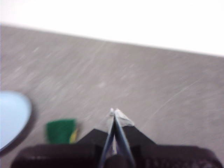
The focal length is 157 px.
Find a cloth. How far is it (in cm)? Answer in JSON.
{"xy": [62, 131], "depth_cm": 35.0}
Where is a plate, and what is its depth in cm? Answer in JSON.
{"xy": [12, 117], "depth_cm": 41.1}
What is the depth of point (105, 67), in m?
0.61
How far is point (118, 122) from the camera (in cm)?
10.4
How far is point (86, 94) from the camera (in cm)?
49.2
